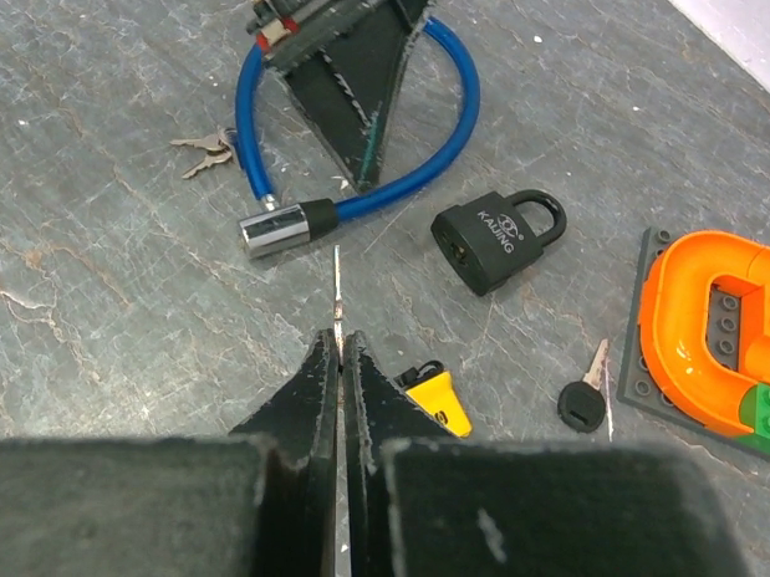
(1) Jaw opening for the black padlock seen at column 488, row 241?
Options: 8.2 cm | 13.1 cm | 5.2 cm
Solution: 5.2 cm
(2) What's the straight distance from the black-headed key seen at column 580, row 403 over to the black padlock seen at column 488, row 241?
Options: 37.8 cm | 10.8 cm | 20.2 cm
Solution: 10.8 cm
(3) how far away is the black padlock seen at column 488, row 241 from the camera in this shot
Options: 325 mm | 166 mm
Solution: 325 mm
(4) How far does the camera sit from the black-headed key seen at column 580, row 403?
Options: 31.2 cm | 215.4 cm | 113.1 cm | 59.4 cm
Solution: 31.2 cm
